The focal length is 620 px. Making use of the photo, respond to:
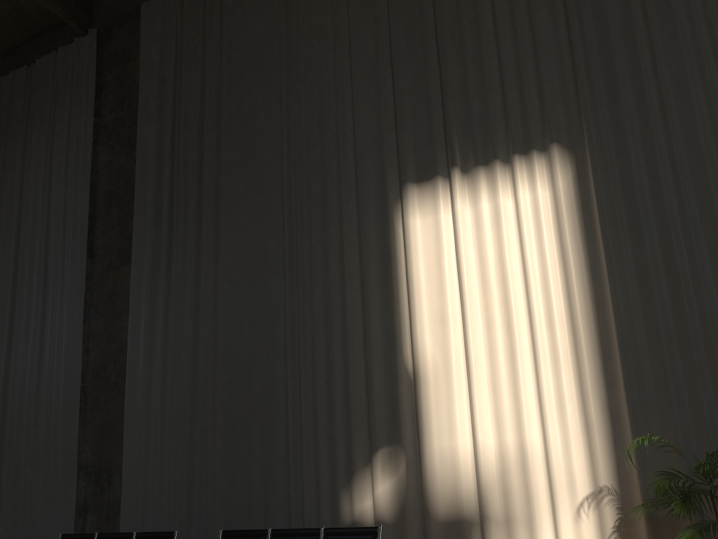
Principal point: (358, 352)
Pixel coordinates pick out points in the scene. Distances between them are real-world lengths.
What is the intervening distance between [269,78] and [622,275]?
205 inches

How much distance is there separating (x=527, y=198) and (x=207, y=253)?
4.14 meters

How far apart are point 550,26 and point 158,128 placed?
5.48 meters

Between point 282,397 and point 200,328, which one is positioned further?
point 200,328

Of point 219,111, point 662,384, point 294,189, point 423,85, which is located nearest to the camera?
point 662,384

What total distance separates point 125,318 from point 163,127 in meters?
2.82

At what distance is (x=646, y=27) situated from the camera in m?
5.98

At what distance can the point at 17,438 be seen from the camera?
905 centimetres

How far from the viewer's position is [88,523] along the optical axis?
27.5ft

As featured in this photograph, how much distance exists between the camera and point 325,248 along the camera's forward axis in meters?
7.21

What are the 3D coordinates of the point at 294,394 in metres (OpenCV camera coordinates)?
(-0.74, 0.48, 7.05)

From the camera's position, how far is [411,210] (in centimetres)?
676

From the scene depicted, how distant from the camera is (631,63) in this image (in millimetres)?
6002

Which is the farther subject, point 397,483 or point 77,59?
point 77,59

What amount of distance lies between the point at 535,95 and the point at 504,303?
224 centimetres

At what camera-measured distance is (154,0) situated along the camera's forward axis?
945cm

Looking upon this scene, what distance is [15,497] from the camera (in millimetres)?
8873

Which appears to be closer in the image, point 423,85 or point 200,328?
point 423,85

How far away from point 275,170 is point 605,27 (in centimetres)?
397

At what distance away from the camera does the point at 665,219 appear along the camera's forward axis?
5.58 m

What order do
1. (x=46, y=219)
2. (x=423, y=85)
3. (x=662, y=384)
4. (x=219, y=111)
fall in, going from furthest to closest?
(x=46, y=219), (x=219, y=111), (x=423, y=85), (x=662, y=384)

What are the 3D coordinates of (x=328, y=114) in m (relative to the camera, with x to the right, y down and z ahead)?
(-0.37, -2.91, 7.54)

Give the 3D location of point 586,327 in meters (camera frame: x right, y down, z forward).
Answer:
(2.12, -0.24, 5.73)
